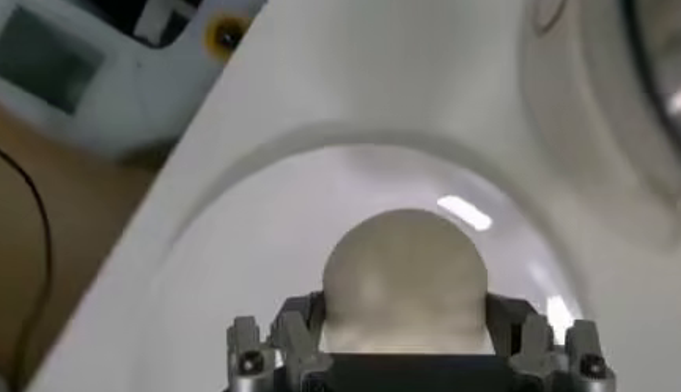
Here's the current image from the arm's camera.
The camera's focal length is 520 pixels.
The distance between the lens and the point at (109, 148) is 36.7 inches.
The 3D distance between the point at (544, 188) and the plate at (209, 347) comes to 10.9 inches.
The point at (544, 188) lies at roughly 15.6 inches from the camera.
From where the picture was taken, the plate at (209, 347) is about 14.4 inches away.
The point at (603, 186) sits 14.5 inches from the camera.
